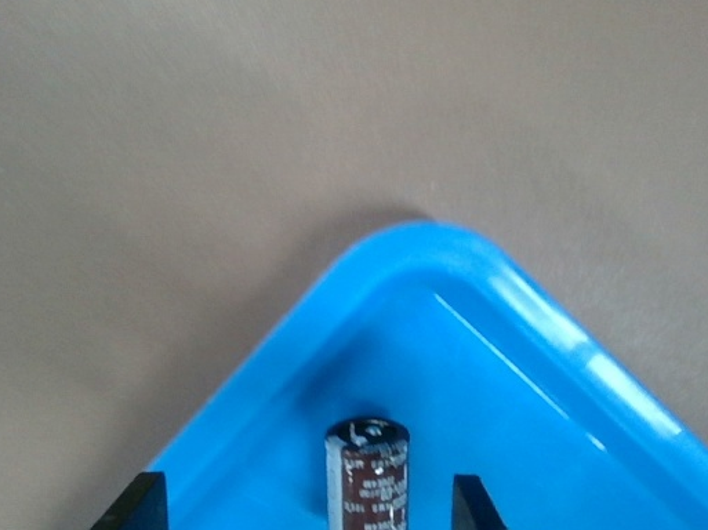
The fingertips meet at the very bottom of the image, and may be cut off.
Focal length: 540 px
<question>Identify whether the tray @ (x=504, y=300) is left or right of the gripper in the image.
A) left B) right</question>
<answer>B</answer>
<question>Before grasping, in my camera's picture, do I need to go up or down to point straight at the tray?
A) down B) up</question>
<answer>B</answer>
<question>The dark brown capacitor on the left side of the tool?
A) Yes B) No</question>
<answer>B</answer>
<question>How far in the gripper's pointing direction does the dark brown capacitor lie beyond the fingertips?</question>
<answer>1.3 cm</answer>
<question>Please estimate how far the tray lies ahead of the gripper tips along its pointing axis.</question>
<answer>0.5 cm</answer>
